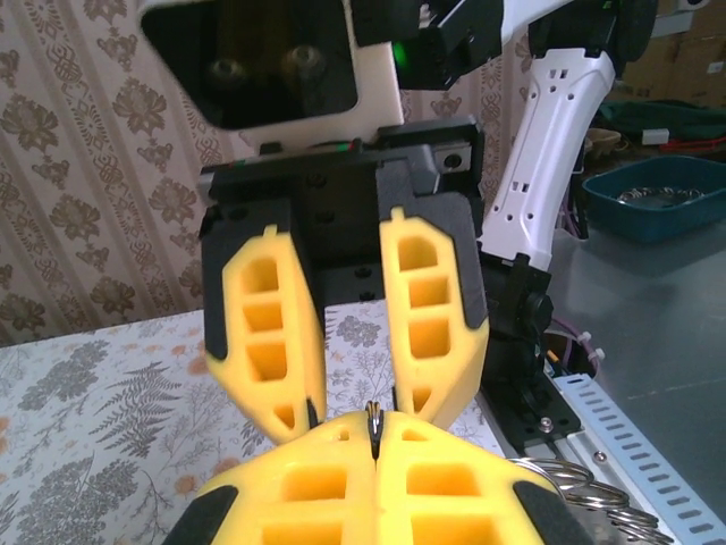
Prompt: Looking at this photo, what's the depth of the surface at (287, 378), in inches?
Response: Maybe 4.4in.

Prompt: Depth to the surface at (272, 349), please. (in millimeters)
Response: The camera is 116mm from the surface at (272, 349).

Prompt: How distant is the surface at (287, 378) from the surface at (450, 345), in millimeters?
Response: Best guess: 42mm.

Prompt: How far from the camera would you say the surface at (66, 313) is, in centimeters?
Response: Close to 70.9cm.

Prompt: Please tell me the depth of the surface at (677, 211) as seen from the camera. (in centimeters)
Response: 64.0cm, roughly.

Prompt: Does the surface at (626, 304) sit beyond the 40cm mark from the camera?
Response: Yep.

